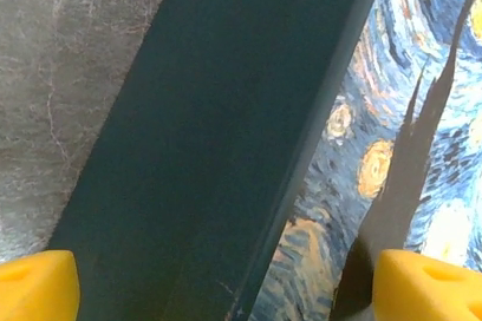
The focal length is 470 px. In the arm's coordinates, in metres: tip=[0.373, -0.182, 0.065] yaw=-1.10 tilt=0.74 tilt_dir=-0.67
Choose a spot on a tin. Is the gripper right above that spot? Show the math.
Tin: at (236, 149)
Spot straight below the gripper: (223, 273)
Error right in the picture ≈ 0.001 m
Error up in the picture ≈ 0.026 m
Picture right, in the arm's axes = (cos(yaw), sin(yaw)) = (cos(-1.10), sin(-1.10)) = (0.454, -0.891)
Picture up, in the arm's axes = (-sin(yaw), cos(yaw)) = (0.891, 0.454)
Move = error right · picture right + error up · picture up = 0.001 · (0.454, -0.891) + 0.026 · (0.891, 0.454) = (0.024, 0.011) m
Goal = tip + move = (0.373, -0.182) + (0.024, 0.011) = (0.397, -0.171) m
Distance to move = √(0.024² + 0.011²) = 0.026 m
Lined up (within 0.02 m)? 0.026 ≥ 0.02, so no
